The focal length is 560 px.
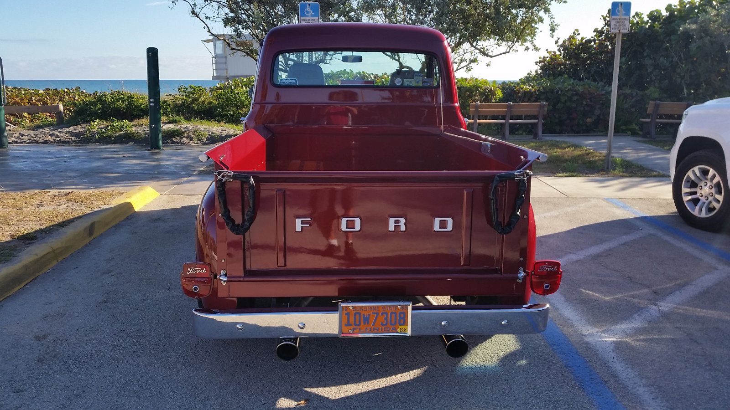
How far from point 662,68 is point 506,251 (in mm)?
16083

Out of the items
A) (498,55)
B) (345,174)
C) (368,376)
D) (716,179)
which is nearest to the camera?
(345,174)

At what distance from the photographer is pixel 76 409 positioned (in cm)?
294

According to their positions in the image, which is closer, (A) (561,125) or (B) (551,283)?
(B) (551,283)

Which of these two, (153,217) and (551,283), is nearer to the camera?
(551,283)

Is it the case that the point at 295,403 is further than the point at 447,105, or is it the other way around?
the point at 447,105

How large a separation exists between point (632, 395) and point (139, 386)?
2725 mm

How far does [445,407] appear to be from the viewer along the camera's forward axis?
2979 millimetres

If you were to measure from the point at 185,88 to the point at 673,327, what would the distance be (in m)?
15.6

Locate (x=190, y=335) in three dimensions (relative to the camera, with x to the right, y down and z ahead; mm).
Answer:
(-1177, 887, 3818)

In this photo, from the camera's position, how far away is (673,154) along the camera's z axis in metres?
6.80

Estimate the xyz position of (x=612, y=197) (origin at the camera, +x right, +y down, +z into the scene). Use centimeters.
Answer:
(352, -10, 802)

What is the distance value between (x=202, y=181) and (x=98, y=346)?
538cm

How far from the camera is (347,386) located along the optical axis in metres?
3.19

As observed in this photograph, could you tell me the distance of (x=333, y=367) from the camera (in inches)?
134

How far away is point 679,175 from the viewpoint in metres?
6.57

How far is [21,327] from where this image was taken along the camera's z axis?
3.90m

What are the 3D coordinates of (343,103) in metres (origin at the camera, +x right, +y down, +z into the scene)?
(-0.19, -0.91, 5.04)

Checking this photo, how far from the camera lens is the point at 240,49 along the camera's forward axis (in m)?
14.7

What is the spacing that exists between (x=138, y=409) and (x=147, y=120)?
13942 mm

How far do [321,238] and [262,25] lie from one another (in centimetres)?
1180

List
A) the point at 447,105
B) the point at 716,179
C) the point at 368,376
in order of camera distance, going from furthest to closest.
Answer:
the point at 716,179
the point at 447,105
the point at 368,376

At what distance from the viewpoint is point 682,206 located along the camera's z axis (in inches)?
259
